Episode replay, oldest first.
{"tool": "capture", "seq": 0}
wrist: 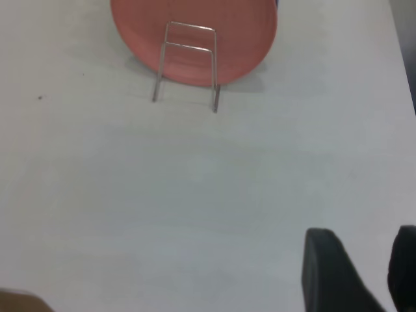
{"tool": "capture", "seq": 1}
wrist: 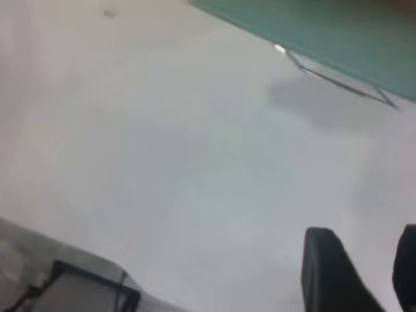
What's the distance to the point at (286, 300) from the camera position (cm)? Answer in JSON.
{"result_cm": 39.9}
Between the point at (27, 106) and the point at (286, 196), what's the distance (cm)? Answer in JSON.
{"result_cm": 26.3}
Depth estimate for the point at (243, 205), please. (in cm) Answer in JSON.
{"result_cm": 37.4}
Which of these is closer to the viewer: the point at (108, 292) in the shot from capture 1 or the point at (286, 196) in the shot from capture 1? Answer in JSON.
{"result": "point at (286, 196) in the shot from capture 1"}
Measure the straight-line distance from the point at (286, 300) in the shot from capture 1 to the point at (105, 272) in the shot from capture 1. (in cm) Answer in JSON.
{"result_cm": 19.4}
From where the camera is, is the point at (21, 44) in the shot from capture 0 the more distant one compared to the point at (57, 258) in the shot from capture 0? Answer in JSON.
{"result": true}
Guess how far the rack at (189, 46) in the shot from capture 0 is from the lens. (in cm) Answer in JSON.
{"result_cm": 52.8}
